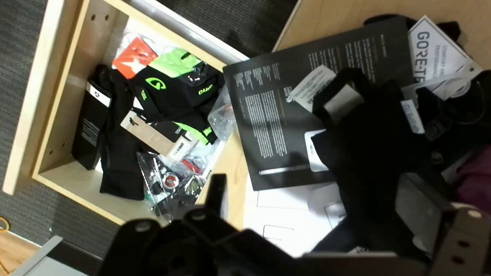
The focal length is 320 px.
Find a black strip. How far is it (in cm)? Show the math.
Position in the image: (70, 255)
Opposite edges: (70, 267), (79, 247)
Size in the image = √((79 - 70)² + (267 - 247)²) = 22 px
Actual size ≈ 9.2 cm
Distance from the camera = focal length × actual size / size in the image = 320 × 9.2 / 22 = 133.8 cm
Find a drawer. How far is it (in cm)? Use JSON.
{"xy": [82, 22], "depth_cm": 42.5}
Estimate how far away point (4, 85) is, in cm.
117.8
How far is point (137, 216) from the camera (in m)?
0.56
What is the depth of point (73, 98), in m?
0.50
